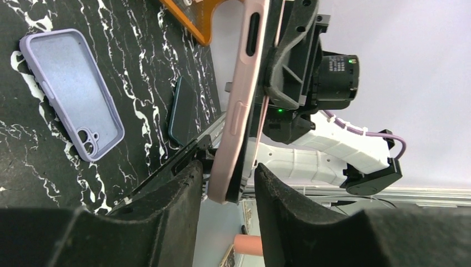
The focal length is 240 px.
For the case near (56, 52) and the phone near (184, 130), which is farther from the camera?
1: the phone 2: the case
1
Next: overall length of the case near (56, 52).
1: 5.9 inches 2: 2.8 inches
1
